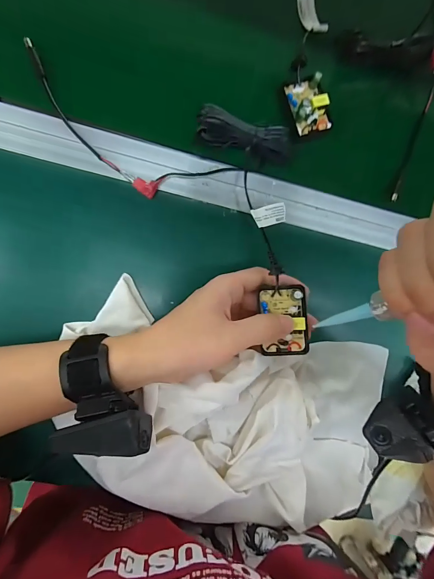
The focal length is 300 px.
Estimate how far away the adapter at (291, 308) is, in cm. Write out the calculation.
Opposite edges: (283, 286), (283, 355)
True span ≈ 5.8 cm
Apparent span = 355 - 286 = 69 px
Depth = focal length * true span / apparent span = 300 * 5.8 / 69 = 25.2 cm
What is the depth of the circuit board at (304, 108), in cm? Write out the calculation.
Opposite edges: (302, 81), (318, 132)
True span ≈ 5.3 cm
Apparent span = sqrt((318 - 302)^2 + (132 - 81)^2) = 53 px
Depth = focal length * true span / apparent span = 300 * 5.3 / 53 = 30.0 cm
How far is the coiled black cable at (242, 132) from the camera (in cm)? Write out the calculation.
Opposite edges: (196, 120), (290, 149)
True span ≈ 9.5 cm
Apparent span = sqrt((290 - 196)^2 + (149 - 120)^2) = 98 px
Depth = focal length * true span / apparent span = 300 * 9.5 / 98 = 29.1 cm
